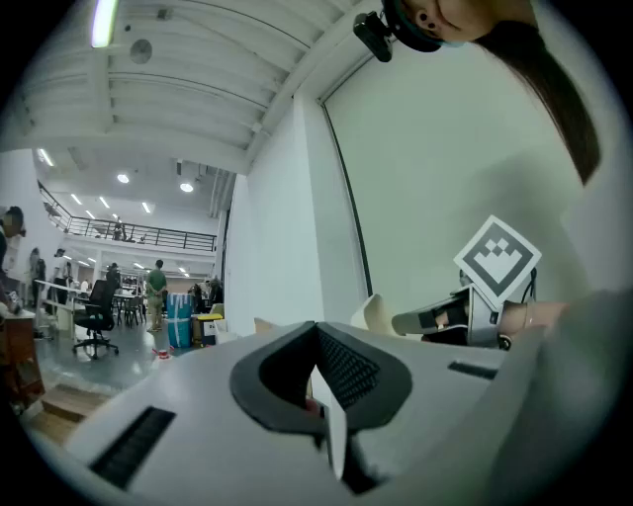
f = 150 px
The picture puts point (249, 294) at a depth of 103.1 cm.
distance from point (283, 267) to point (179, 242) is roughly 635.1 cm
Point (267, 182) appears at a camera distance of 105.4 cm.
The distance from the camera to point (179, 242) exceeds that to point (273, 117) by 332.8 cm.
